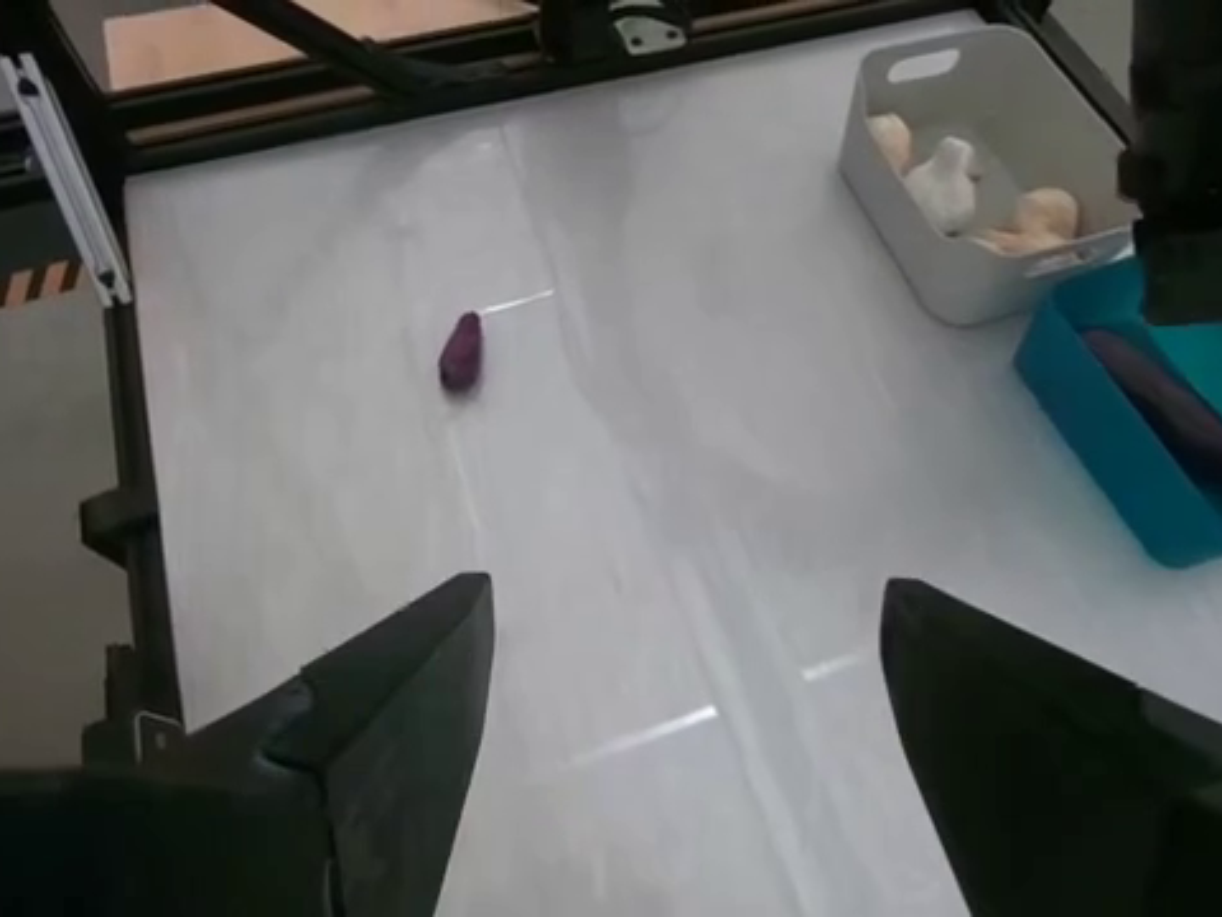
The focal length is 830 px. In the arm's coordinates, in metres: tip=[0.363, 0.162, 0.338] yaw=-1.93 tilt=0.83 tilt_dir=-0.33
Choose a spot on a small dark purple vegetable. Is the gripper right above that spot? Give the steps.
Small dark purple vegetable: pixel (464, 347)
Where the gripper would land: (657, 810)
Offset right in the picture ≈ -0.113 m
Offset up in the picture ≈ 0.265 m
Picture right, in the arm's axes = (cos(yaw), sin(yaw)) = (cos(-1.93), sin(-1.93)) = (-0.352, -0.936)
Picture up, in the arm's axes = (-sin(yaw), cos(yaw)) = (0.936, -0.352)
Move = offset right × picture right + offset up × picture up = -0.113 × (-0.352, -0.936) + 0.265 × (0.936, -0.352) = (0.288, 0.012) m
Goal = tip + move = (0.363, 0.162) + (0.288, 0.012) = (0.651, 0.174) m
Length of the move = √(0.288² + 0.012²) = 0.288 m
Lined up (within 0.02 m)? 0.288 ≥ 0.02, so no
